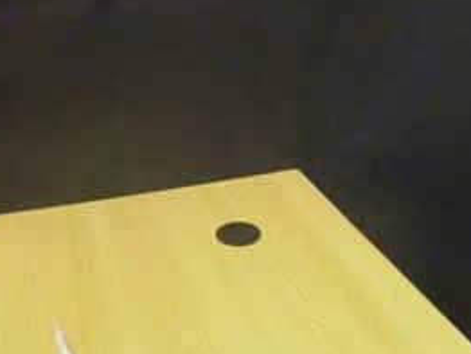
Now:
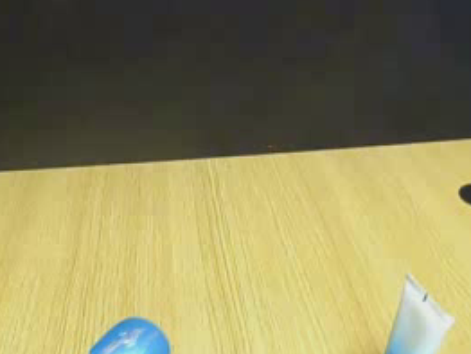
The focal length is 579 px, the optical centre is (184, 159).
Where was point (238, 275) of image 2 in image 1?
out of view
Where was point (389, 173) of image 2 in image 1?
[152, 218]
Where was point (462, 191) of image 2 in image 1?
[220, 231]
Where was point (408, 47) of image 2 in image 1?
[153, 97]
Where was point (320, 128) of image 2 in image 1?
[82, 180]
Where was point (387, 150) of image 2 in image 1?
[154, 194]
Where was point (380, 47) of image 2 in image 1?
[123, 100]
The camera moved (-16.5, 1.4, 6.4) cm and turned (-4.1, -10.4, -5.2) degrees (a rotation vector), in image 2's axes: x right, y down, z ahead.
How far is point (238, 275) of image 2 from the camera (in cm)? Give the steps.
In image 1: out of view, so can't triangulate
Estimated depth ≈ 52.5 cm
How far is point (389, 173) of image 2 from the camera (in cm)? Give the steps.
In image 1: (152, 218)
Lens distortion: too large to triangulate
Estimated depth ≈ 67.4 cm
